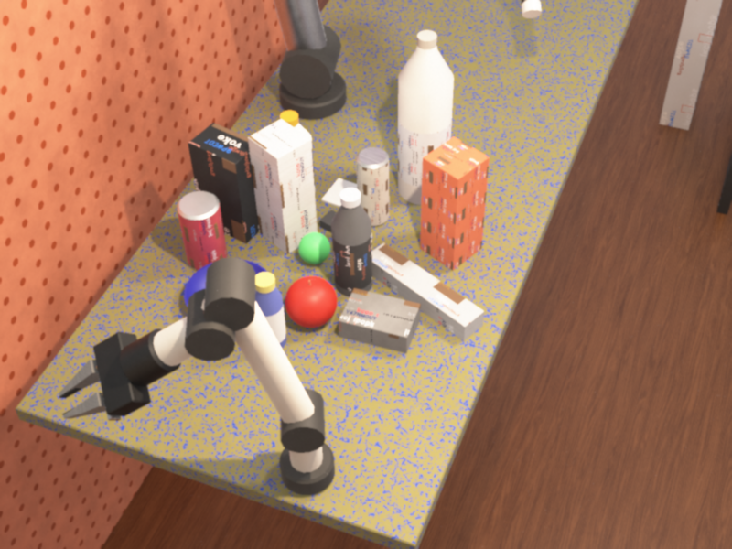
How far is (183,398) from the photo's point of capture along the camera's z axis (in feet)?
5.066

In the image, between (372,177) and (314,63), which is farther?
(314,63)

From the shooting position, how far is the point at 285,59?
191.5 cm

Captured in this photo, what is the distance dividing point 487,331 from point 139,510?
1.166m

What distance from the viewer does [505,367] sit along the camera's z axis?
2.703 metres

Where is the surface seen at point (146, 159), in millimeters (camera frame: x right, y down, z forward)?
(-436, -228, 2110)

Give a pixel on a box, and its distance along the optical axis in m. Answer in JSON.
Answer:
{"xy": [426, 292], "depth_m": 1.635}

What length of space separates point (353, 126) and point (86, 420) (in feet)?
2.513

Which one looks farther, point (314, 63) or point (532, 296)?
point (532, 296)

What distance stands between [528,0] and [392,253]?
0.455 metres

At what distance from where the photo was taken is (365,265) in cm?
163.7

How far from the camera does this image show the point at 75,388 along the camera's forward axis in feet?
4.268

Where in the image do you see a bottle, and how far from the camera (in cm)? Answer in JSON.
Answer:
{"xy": [422, 113], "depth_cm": 168.3}

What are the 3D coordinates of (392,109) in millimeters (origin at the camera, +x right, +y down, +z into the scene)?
(49, -313, 2012)

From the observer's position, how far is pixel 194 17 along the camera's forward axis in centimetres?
214.3

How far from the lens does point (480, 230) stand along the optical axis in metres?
1.710

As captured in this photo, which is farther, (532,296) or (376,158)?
(532,296)

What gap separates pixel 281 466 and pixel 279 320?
23.7cm

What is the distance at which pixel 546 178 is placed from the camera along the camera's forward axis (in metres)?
1.865
